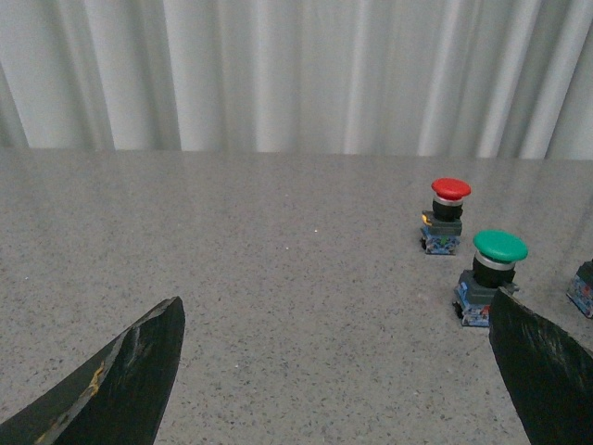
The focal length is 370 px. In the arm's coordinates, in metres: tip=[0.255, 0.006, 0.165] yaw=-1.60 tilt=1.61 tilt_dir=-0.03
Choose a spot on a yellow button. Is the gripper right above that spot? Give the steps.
Yellow button: pixel (584, 287)
Going straight down, the gripper lands: below the picture
Error right in the picture ~ 0.250 m
Error up in the picture ~ 0.181 m
Picture right, in the arm's axes = (cos(yaw), sin(yaw)) = (cos(-1.60), sin(-1.60)) = (-0.029, -1.000)
Picture up, in the arm's axes = (-sin(yaw), cos(yaw)) = (1.000, -0.029)
Move = error right * picture right + error up * picture up = 0.250 * (-0.029, -1.000) + 0.181 * (1.000, -0.029) = (0.174, -0.255) m
Goal = tip + move = (0.255, 0.006) + (0.174, -0.255) = (0.429, -0.249) m
Length of the move = sqrt(0.174**2 + (-0.255)**2) = 0.309 m
Lined up (within 0.02 m)? 0.309 >= 0.02, so no
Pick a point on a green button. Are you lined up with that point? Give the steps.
Green button: pixel (500, 246)
Going straight down, the gripper lands: below the picture
Error right in the picture ~ 0.148 m
Error up in the picture ~ 0.160 m
Picture right, in the arm's axes = (cos(yaw), sin(yaw)) = (cos(-1.60), sin(-1.60)) = (-0.029, -1.000)
Picture up, in the arm's axes = (-sin(yaw), cos(yaw)) = (1.000, -0.029)
Move = error right * picture right + error up * picture up = 0.148 * (-0.029, -1.000) + 0.160 * (1.000, -0.029) = (0.156, -0.153) m
Goal = tip + move = (0.255, 0.006) + (0.156, -0.153) = (0.411, -0.147) m
Length of the move = sqrt(0.156**2 + (-0.153)**2) = 0.219 m
Lined up (within 0.02 m)? 0.219 >= 0.02, so no
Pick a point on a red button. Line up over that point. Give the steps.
Red button: pixel (451, 191)
Going straight down, the gripper lands: below the picture
Error right in the picture ~ 0.144 m
Error up in the picture ~ 0.251 m
Picture right, in the arm's axes = (cos(yaw), sin(yaw)) = (cos(-1.60), sin(-1.60)) = (-0.029, -1.000)
Picture up, in the arm's axes = (-sin(yaw), cos(yaw)) = (1.000, -0.029)
Move = error right * picture right + error up * picture up = 0.144 * (-0.029, -1.000) + 0.251 * (1.000, -0.029) = (0.247, -0.151) m
Goal = tip + move = (0.255, 0.006) + (0.247, -0.151) = (0.502, -0.145) m
Length of the move = sqrt(0.247**2 + (-0.151)**2) = 0.289 m
Lined up before the move (within 0.02 m)? 0.289 >= 0.02, so no
